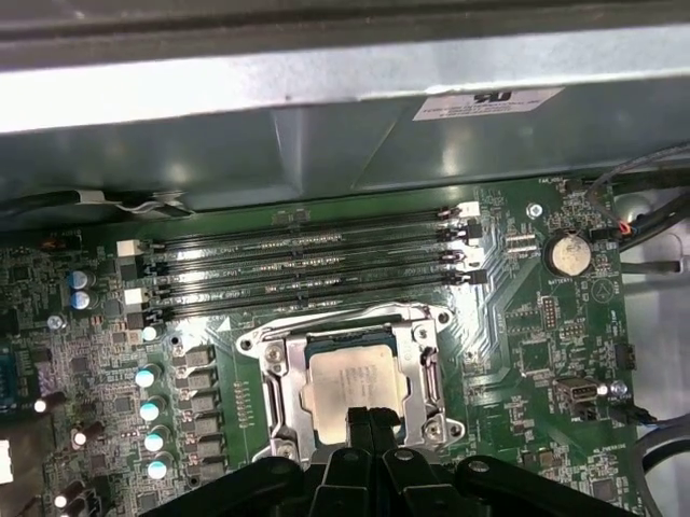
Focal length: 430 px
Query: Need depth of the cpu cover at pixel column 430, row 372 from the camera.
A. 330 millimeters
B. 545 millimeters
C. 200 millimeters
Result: C.
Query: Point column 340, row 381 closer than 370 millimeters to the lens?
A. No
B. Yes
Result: B.
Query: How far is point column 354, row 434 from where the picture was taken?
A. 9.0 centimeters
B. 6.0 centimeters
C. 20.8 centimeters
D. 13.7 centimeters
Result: D.
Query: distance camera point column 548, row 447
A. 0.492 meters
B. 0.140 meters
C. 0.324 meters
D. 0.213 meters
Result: D.
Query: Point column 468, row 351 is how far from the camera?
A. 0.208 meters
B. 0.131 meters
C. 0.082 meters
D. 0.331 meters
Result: A.
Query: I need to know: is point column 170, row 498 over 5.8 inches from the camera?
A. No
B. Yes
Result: B.
